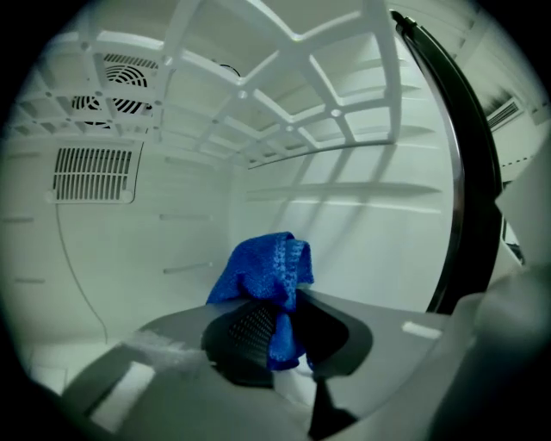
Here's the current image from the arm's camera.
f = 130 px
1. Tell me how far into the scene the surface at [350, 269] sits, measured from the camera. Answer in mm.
81 millimetres
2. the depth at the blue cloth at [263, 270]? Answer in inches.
3.2 inches
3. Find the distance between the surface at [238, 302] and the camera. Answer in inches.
2.8 inches
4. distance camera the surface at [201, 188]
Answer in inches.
5.3 inches
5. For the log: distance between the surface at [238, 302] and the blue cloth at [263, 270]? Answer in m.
0.025 metres
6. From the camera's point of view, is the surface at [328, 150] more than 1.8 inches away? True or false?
true
